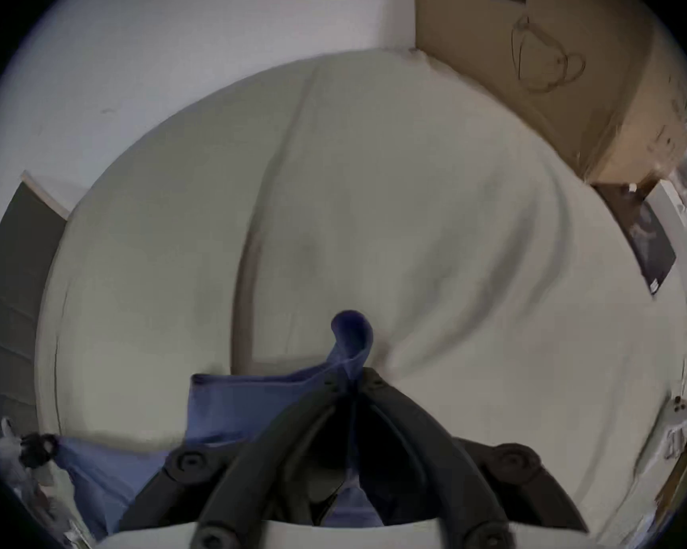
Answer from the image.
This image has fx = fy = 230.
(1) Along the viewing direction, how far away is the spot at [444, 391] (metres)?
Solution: 0.107m.
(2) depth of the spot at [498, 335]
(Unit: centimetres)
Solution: 11.4cm.
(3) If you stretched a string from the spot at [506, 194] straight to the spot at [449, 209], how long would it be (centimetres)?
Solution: 6.4cm.
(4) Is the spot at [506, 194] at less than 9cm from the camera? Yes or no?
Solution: No.
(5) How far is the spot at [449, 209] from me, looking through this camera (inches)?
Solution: 6.0in.
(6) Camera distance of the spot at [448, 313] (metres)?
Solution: 0.124m.
